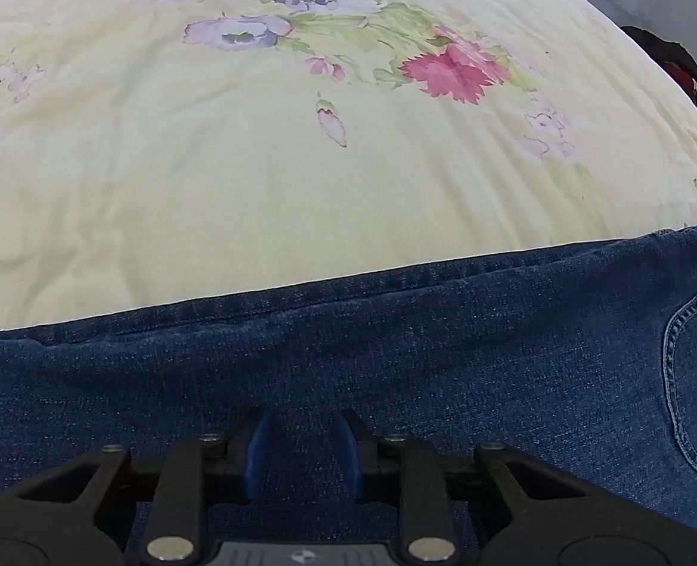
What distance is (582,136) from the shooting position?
297mm

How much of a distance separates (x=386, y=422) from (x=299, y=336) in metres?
0.040

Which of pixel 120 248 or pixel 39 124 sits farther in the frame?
pixel 39 124

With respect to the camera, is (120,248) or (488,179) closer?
(120,248)

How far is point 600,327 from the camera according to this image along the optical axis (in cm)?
17.8

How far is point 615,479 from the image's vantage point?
0.150 metres

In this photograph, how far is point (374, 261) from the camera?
19.6cm

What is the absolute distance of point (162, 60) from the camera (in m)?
0.255

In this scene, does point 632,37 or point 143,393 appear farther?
point 632,37

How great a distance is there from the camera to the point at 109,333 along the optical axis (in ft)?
0.438

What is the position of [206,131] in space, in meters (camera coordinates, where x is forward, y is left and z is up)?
(0.223, 0.075, 0.083)

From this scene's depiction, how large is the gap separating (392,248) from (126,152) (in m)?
0.146

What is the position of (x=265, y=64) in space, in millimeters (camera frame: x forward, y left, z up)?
(268, 52, 148)

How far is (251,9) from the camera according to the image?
1.040 feet

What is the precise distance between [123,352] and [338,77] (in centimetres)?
22.4

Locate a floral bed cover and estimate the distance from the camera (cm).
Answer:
[211, 154], 21.4 cm

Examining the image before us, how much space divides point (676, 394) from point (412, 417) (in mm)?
152

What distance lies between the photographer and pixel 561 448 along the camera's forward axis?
15.0 centimetres
